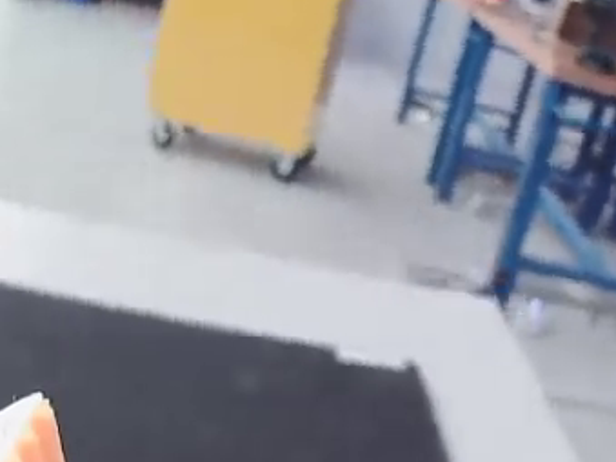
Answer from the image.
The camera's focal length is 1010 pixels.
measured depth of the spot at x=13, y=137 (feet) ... 12.0
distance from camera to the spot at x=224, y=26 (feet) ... 12.9
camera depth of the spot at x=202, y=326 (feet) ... 3.0
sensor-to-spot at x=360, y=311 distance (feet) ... 3.5
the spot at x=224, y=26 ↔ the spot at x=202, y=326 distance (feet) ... 10.3
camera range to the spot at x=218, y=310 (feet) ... 3.2
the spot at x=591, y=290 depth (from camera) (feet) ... 12.7
